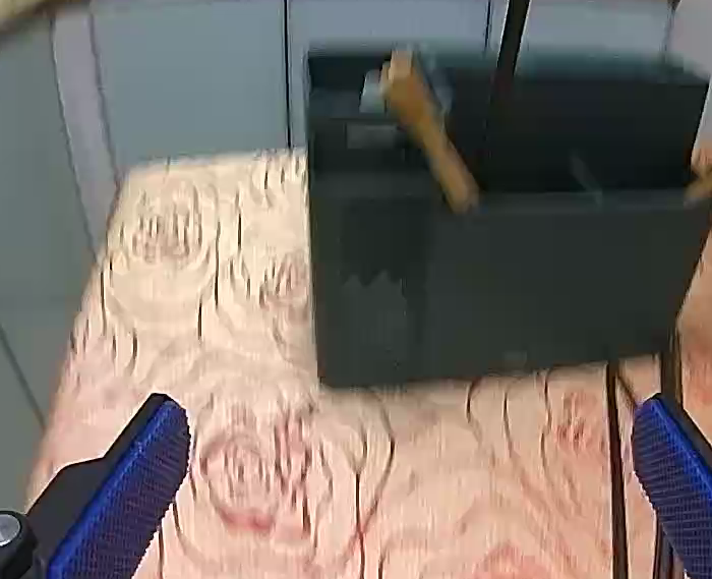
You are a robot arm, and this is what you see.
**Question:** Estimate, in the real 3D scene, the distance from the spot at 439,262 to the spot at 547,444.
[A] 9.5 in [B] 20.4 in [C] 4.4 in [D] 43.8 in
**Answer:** [C] 4.4 in

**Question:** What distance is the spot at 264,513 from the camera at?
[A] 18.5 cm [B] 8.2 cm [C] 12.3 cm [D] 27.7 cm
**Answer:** [D] 27.7 cm

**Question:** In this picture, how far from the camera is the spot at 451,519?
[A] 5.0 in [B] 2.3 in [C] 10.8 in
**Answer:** [C] 10.8 in

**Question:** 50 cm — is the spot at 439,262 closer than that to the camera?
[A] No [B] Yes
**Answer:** [B] Yes

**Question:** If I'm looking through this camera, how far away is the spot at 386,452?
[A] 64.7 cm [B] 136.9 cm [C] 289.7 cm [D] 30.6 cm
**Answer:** [D] 30.6 cm

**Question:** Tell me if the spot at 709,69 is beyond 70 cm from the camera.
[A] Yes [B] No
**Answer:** [A] Yes

